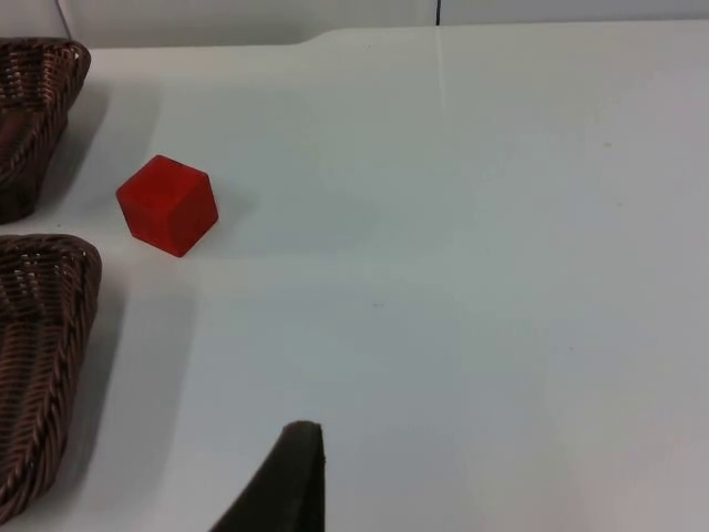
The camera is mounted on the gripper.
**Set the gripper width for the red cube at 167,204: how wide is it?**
~7.6 centimetres.

